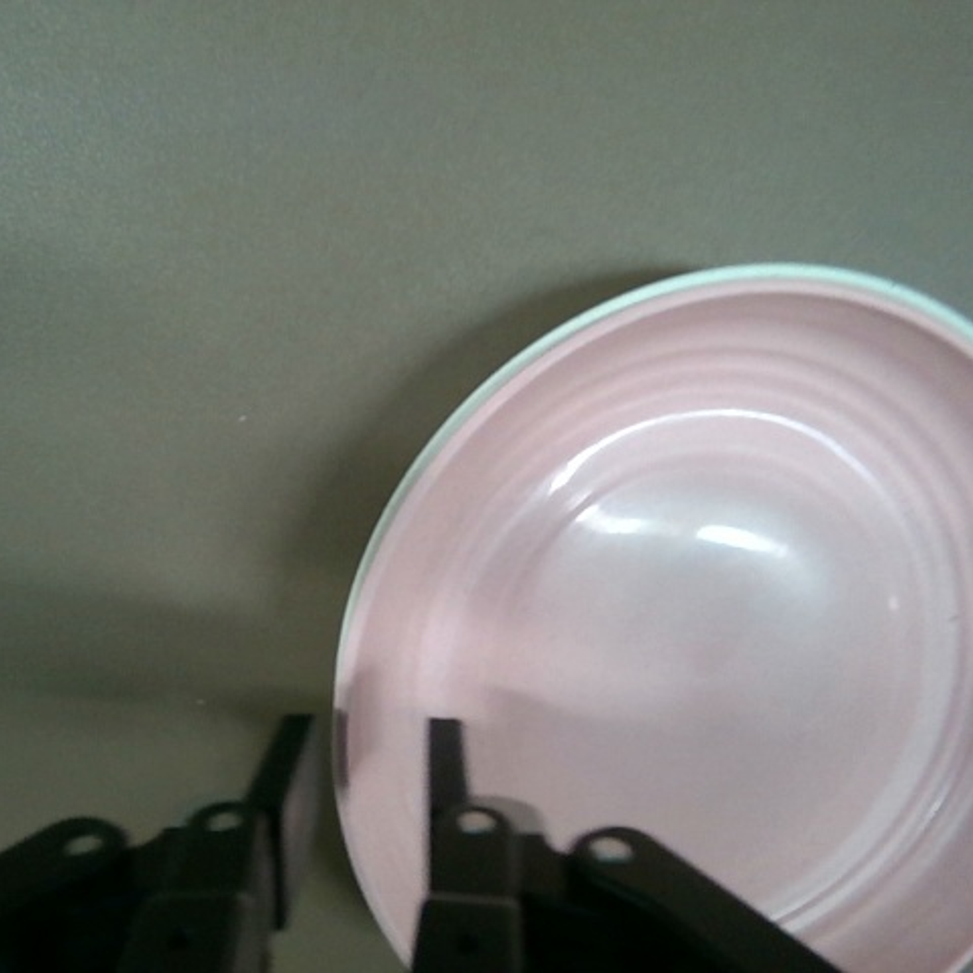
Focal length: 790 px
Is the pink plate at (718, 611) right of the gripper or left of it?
right
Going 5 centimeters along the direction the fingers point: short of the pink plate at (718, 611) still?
No
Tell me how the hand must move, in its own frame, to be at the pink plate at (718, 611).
Right: 8.5 centimeters, up: 3.0 centimeters, forward: 3.6 centimeters
